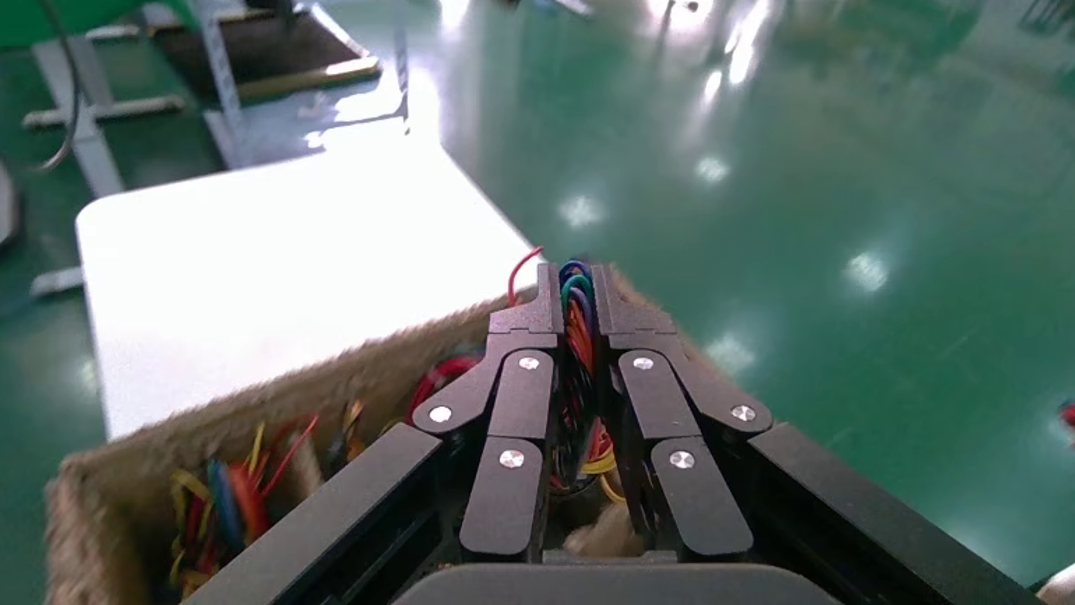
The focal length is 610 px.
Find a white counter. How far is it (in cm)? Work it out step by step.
Location: (289, 270)
Edges: (91, 325), (474, 183)
Apparent size = √((474 − 91)² + (325 − 183)²) = 408 px
Physical size ≈ 57.3 cm
Distance = focal length × physical size ÷ apparent size = 610 × 57.3 ÷ 408 = 85.7 cm
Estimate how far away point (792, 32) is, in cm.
349.2
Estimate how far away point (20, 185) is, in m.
1.937
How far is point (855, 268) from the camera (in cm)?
200.5
